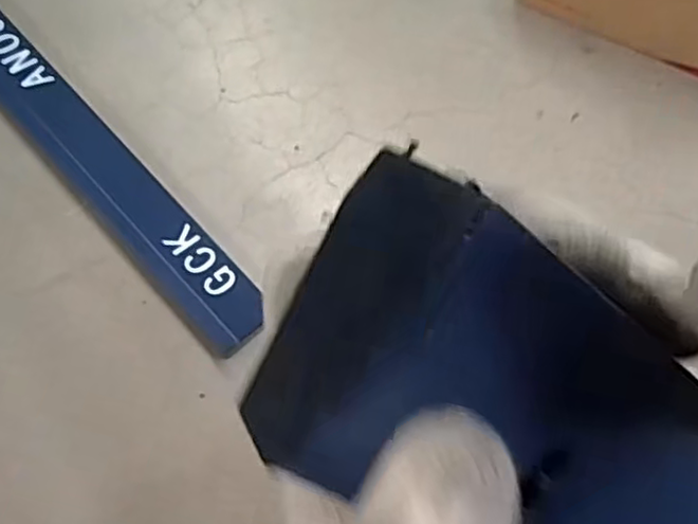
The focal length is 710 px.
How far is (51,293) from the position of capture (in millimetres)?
606

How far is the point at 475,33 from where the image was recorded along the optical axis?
73.5 cm

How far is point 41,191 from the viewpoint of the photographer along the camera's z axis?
62.3 cm

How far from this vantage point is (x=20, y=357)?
59.4 centimetres

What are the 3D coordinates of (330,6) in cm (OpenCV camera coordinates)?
(-2.3, -25.7, 72.6)

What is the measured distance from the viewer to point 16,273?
60.5cm

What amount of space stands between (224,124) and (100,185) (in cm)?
13.4

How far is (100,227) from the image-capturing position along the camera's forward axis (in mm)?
628

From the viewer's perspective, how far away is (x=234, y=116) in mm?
682

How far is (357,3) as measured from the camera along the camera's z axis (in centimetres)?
72.9

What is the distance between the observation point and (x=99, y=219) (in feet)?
2.063

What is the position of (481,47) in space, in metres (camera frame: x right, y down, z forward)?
(0.123, -0.210, 0.730)

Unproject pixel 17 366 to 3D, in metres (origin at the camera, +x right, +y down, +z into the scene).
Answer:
(-0.297, 0.094, 0.593)
